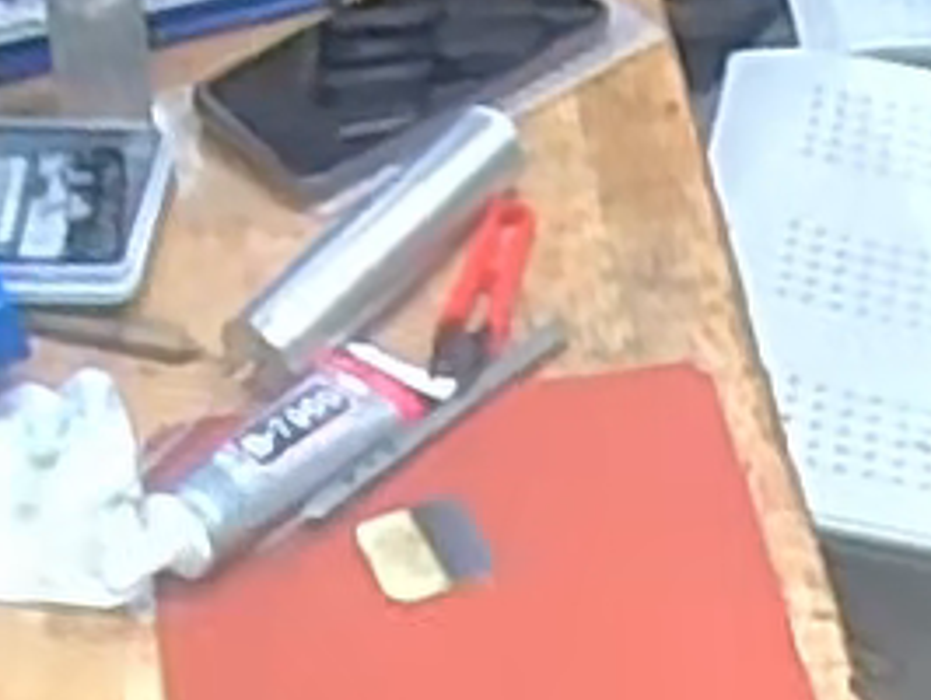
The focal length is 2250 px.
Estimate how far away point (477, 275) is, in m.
0.82
